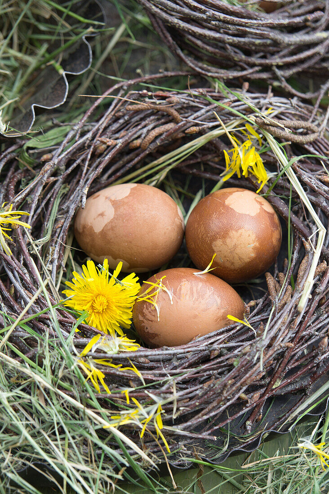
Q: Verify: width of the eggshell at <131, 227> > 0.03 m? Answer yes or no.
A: Yes.
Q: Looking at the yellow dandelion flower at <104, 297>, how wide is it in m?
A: 0.037 m.
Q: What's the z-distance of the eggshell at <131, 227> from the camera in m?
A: 0.272 m.
